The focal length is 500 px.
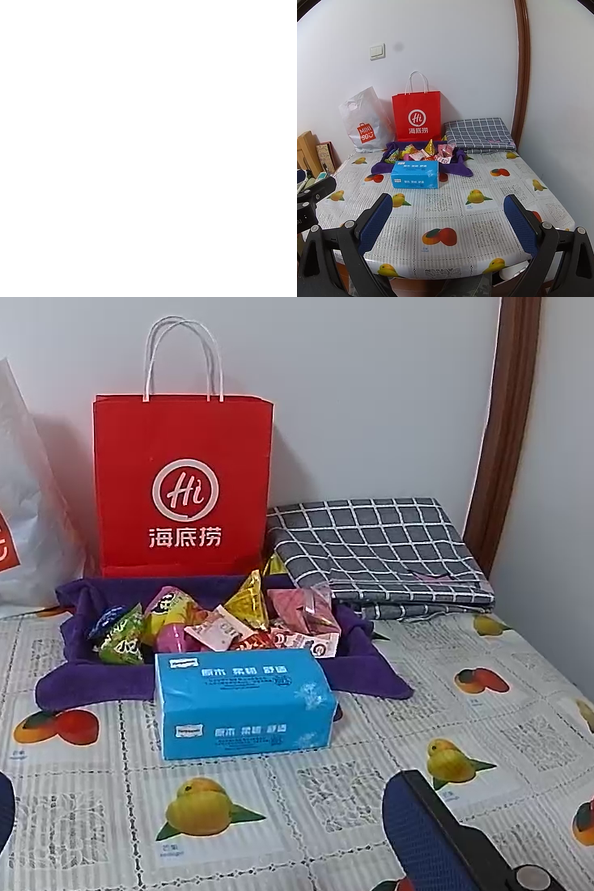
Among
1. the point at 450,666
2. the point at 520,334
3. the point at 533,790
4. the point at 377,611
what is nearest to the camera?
the point at 533,790

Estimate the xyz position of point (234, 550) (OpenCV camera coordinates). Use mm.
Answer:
(-84, -61, 679)

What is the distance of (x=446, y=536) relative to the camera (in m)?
0.85

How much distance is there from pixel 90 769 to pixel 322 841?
20.5 centimetres

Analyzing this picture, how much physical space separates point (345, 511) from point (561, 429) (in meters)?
0.42

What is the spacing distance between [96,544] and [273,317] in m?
0.43

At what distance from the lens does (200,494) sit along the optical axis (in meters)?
0.63

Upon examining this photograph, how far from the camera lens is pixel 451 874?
0.08 metres

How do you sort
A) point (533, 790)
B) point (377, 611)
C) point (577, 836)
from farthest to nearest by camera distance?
point (377, 611) → point (533, 790) → point (577, 836)

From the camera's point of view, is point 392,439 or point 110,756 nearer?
point 110,756

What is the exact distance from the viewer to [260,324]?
2.125 ft

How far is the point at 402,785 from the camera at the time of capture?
0.11 meters

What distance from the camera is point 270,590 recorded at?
2.074 ft

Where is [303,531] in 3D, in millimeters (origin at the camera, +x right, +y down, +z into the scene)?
(12, -95, 769)

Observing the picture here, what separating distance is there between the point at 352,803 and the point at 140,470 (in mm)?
451

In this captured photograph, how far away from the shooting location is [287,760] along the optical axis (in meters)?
0.43

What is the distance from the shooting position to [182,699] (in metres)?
0.40

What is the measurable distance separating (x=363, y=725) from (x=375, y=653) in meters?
0.09

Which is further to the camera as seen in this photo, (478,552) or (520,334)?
(478,552)

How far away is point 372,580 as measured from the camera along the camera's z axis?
0.70 meters

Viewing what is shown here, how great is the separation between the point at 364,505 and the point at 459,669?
1.119 ft

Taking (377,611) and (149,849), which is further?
(377,611)

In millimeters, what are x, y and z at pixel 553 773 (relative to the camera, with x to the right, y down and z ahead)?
(280, 177, 452)
